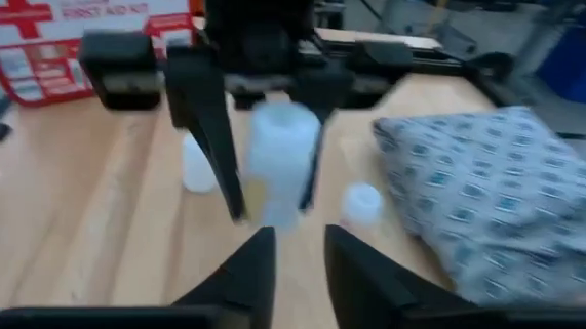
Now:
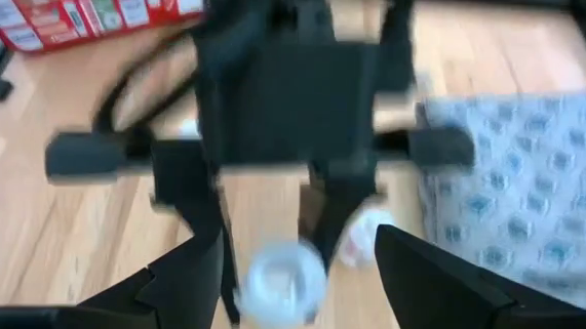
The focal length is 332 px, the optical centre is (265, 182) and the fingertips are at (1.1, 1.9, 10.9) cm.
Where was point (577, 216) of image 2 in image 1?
[511, 179]
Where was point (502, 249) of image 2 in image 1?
[465, 207]
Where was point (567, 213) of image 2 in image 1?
[504, 178]
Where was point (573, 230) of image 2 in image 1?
[512, 187]
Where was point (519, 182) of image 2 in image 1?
[464, 161]
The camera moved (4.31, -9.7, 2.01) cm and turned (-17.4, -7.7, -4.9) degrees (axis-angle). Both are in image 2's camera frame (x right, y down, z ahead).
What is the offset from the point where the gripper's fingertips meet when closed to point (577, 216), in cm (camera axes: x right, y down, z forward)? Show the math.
In image 1: (511, 179)
Lens distortion: small
Corrected for the turn = (511, 179) rotated by (17.4, 7.7, 4.9) degrees = (606, 95)
Shift in y = 95 - 216 = -121 px
Pixels from centre = 95 - 182 = -87 px
Depth = (focal length * move down - pixels from centre * move ahead) / shift = (332 * (-9.7) - (-87) * 2.01) / (-121) = (-3220.4 - (-174.87)) / (-121) = -3045.53 / (-121) = 25.2 cm
Right of the camera ≈ 24.0 cm
Down from the camera ≈ 2.6 cm
From the fingertips = (right, down, depth) - fingertips = (24.0, 2.6, 25.2) - (1.1, 1.9, 10.9) = (22.9, 0.7, 14.3) cm
Between the fingers? no
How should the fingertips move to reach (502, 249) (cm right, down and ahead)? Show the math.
In image 1: (465, 207)
Lens distortion: small
Corrected for the turn = (465, 207) rotated by (17.4, 7.7, 4.9) degrees = (537, 124)
Shift in y = 124 - 249 = -125 px
Pixels from centre = 124 - 182 = -58 px
Depth = (focal length * move down - pixels from centre * move ahead) / shift = (332 * (-9.7) - (-58) * 2.01) / (-125) = (-3220.4 - (-116.58)) / (-125) = -3103.82 / (-125) = 24.8 cm
Right of the camera ≈ 17.9 cm
Down from the camera ≈ 5.0 cm
From the fingertips = (right, down, depth) - fingertips = (17.9, 5.0, 24.8) - (1.1, 1.9, 10.9) = (16.8, 3.1, 13.9) cm
Between the fingers? no
